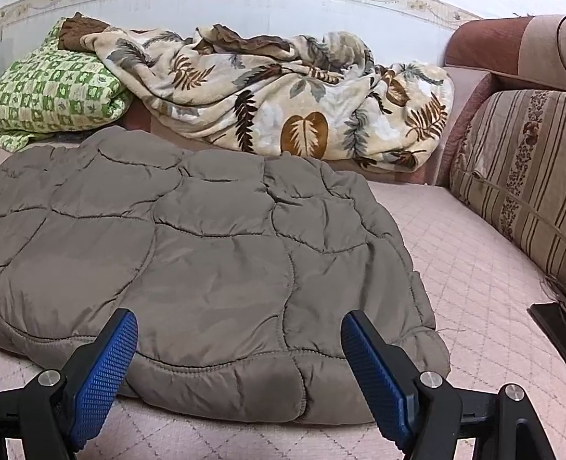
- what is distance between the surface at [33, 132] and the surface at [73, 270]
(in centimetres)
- Somewhere around 77.1 centimetres.
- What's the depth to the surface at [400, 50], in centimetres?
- Somewhere near 89.7 centimetres.
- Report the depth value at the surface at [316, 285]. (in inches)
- It's 8.1 inches away.
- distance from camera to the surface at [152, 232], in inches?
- I'd estimate 8.1 inches.
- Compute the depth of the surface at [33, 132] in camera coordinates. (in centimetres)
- Maybe 63.9 centimetres.
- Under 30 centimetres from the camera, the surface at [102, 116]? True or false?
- False
